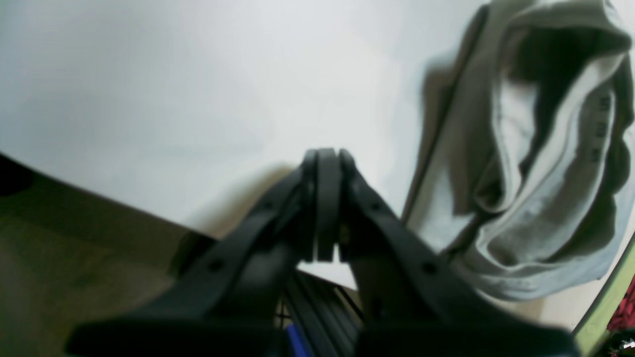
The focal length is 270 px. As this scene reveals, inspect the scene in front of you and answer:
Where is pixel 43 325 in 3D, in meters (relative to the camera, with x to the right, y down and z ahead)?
(-0.776, 0.401, 0.730)

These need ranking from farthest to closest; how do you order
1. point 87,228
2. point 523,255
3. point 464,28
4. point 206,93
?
1. point 87,228
2. point 523,255
3. point 464,28
4. point 206,93

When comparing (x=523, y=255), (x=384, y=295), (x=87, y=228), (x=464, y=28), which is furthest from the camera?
(x=87, y=228)

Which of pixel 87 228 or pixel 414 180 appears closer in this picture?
pixel 414 180

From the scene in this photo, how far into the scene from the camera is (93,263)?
0.734 metres

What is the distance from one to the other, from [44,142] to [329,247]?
0.340ft

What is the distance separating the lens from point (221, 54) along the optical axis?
0.336ft

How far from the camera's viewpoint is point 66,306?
739 mm

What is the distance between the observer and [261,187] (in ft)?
0.417

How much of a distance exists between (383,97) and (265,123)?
0.063 metres

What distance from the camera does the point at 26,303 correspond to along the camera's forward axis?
69.7cm

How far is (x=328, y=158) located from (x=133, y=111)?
0.239ft

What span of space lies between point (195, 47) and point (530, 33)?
197mm

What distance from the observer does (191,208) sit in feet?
0.383

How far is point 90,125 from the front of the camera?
0.304 ft

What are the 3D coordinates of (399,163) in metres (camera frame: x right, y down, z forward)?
(0.046, -0.010, 0.161)

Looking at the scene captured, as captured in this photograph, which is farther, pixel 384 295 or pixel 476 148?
pixel 476 148

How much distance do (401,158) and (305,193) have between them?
0.086 metres

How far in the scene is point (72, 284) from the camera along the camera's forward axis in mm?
728

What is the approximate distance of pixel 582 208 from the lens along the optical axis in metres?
0.199

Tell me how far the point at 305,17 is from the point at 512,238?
21.1cm

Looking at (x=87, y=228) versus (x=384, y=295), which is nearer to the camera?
(x=384, y=295)

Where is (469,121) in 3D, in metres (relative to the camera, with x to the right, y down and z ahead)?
(0.090, -0.037, 0.166)
